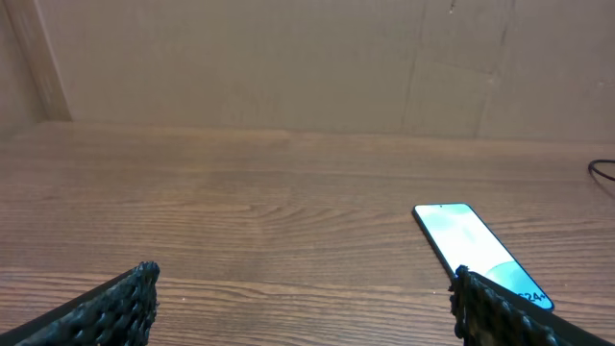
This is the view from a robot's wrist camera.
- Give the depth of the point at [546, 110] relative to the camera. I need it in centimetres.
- Approximately 58.4 cm.
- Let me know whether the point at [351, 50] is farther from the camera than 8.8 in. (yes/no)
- Yes.
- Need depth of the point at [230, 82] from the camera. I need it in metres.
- Approximately 0.583 m.
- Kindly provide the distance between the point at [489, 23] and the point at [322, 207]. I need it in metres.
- Approximately 0.426 m.
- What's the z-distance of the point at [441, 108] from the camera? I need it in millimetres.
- Approximately 591 mm.
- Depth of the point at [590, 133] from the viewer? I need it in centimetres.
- Approximately 60.3 cm.
